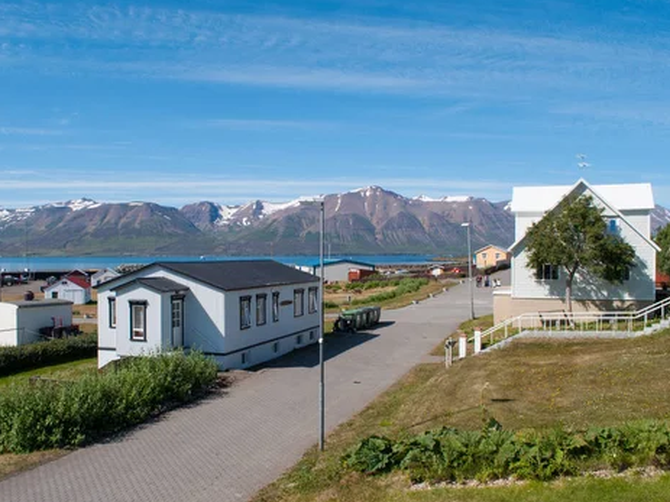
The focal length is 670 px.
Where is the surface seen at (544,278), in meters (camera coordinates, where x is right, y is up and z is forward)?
(10.71, -1.41, 35.10)

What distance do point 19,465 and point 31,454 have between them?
83 cm

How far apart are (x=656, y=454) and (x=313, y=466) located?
23.0 ft

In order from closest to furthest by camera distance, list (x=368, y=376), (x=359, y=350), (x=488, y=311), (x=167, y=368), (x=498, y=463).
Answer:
(x=498, y=463)
(x=167, y=368)
(x=368, y=376)
(x=359, y=350)
(x=488, y=311)

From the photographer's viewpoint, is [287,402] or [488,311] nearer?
[287,402]

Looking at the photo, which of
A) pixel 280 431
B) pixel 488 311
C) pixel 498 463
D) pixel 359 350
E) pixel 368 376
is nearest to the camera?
pixel 498 463

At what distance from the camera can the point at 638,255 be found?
112ft

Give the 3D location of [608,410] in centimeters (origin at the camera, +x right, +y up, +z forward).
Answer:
(659, -384, 1668)

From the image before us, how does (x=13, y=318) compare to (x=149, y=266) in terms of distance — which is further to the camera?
(x=13, y=318)

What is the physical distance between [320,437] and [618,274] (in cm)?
2134

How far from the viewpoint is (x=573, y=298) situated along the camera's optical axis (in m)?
34.6

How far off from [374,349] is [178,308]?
37.6ft

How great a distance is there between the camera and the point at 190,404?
74.3 ft

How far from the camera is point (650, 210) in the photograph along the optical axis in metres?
35.7

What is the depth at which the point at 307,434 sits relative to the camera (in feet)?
62.1

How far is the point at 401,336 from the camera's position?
134ft

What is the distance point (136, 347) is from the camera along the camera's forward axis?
28.3 metres

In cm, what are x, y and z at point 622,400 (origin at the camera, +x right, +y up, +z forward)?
(733, -380, 1764)

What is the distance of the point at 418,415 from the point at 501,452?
7.01 m

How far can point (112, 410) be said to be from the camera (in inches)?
762

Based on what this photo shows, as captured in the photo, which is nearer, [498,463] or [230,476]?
[498,463]

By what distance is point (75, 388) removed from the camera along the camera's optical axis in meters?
19.0

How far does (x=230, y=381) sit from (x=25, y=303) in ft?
67.6
